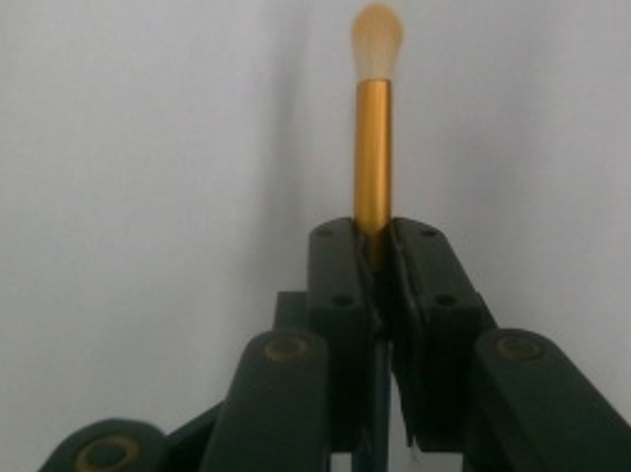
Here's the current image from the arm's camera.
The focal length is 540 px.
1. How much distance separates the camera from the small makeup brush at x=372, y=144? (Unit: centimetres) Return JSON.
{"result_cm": 9}
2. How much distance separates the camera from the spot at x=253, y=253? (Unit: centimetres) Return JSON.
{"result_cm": 12}
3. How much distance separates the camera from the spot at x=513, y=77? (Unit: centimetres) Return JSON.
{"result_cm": 13}
